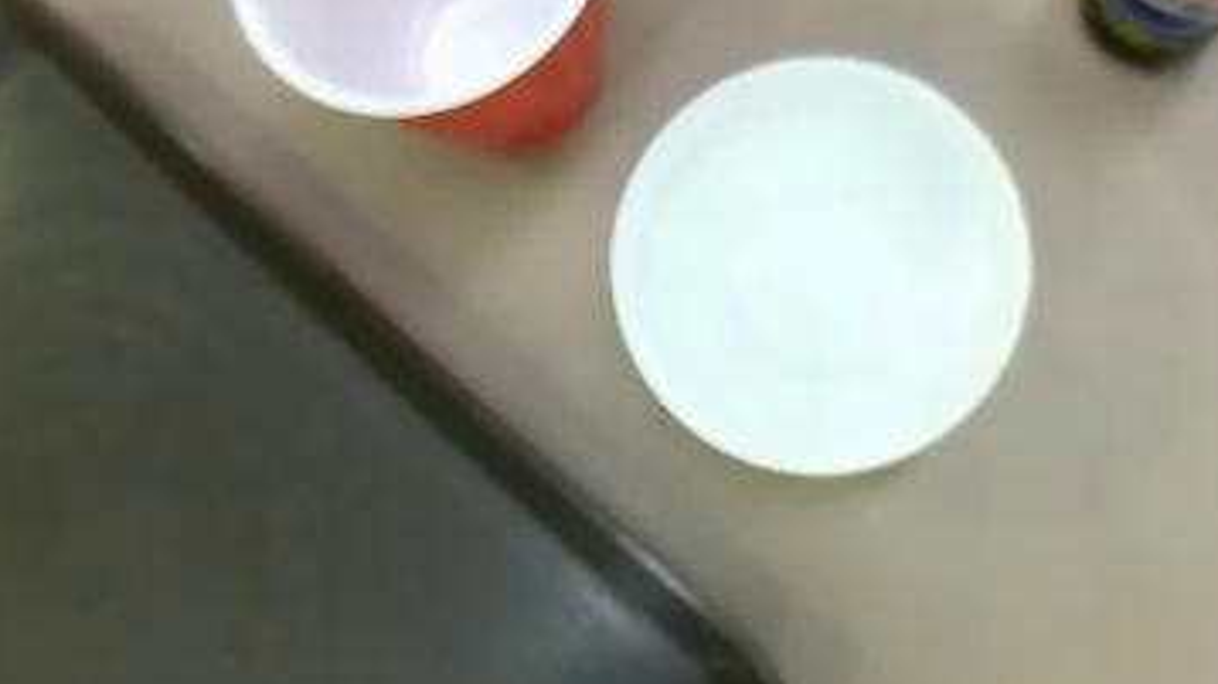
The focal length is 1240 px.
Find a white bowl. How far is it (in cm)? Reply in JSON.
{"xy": [825, 246], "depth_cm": 33.7}
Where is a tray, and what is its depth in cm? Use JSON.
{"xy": [120, 570], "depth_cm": 38.8}
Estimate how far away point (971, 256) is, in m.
0.33
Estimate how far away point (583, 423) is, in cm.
37.4
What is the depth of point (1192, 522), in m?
0.35
